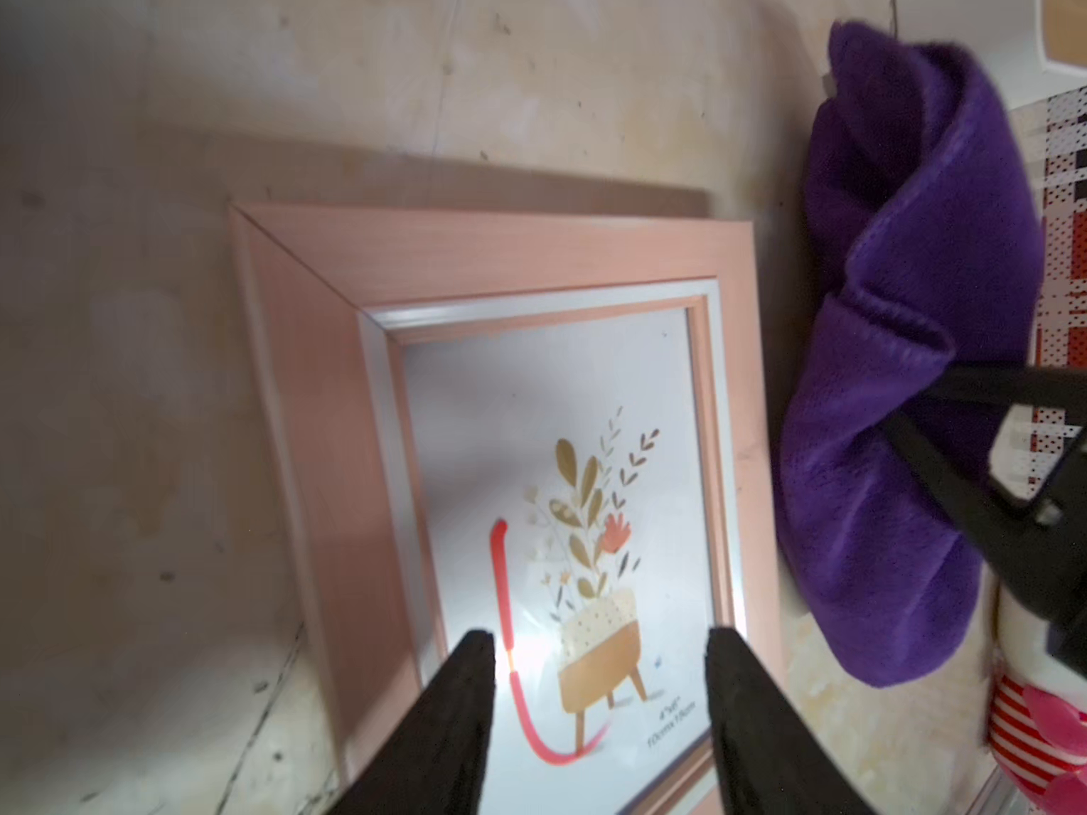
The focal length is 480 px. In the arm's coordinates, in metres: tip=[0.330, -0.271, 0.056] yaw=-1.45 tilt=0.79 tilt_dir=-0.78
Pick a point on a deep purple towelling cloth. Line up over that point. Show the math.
Deep purple towelling cloth: pixel (920, 212)
Where the gripper would land: (507, 591)
Error right in the image ≈ 0.107 m
Error up in the image ≈ 0.098 m
Image right, in the arm's axes = (cos(yaw), sin(yaw)) = (cos(-1.45), sin(-1.45)) = (0.121, -0.993)
Image up, in the arm's axes = (-sin(yaw), cos(yaw)) = (0.993, 0.121)
Move = error right × image right + error up × image up = 0.107 × (0.121, -0.993) + 0.098 × (0.993, 0.121) = (0.110, -0.094) m
New position = tip + move = (0.330, -0.271) + (0.110, -0.094) = (0.440, -0.365) m
Length of the move = √(0.110² + (-0.094)²) = 0.145 m
Lined up already (within 0.02 m)? 0.145 ≥ 0.02, so no
